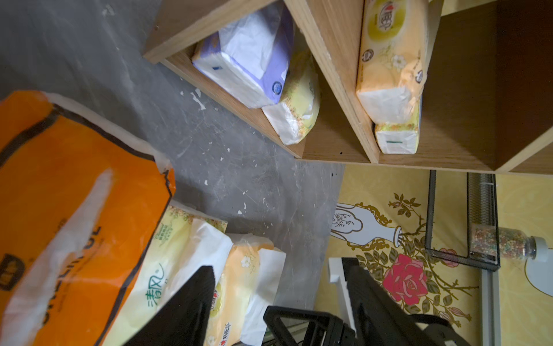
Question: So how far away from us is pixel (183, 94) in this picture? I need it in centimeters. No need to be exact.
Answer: About 23 cm

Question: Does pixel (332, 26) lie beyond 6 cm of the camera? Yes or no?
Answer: Yes

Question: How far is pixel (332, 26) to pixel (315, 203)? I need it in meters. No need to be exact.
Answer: About 0.46 m

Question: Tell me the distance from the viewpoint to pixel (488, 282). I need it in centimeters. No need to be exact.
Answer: About 48 cm

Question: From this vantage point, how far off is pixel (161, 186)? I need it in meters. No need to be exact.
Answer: About 0.14 m

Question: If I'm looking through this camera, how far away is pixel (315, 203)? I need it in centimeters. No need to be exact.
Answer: About 55 cm

